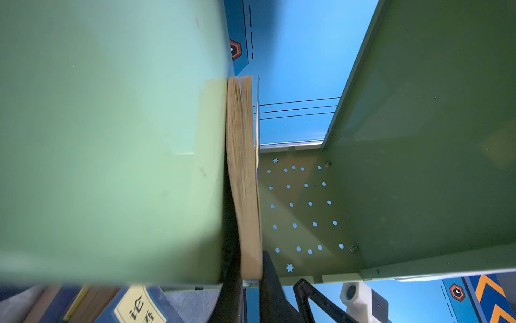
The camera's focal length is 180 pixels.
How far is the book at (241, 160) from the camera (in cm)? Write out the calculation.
Real span ≈ 10.7 cm
Endpoints: (236, 77), (250, 280)
Span in the image = √((250 - 236)² + (280 - 77)²) = 203 px
Distance = focal length · real span / span in the image = 180 · 10.7 / 203 = 9.5 cm
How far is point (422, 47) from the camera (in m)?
0.137
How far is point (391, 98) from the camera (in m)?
0.171
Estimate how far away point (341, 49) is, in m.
0.407
